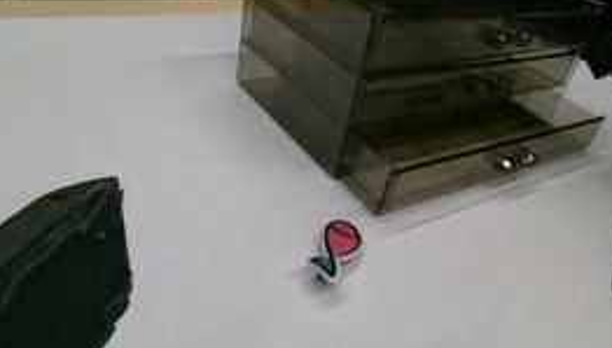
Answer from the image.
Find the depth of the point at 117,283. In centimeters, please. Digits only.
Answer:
8.7
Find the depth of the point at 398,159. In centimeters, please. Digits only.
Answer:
33.5
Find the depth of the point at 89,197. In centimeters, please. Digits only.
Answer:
8.1
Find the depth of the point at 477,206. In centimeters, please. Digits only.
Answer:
31.4
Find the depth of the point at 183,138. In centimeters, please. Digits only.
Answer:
32.0
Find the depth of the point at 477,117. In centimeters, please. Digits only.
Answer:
36.8
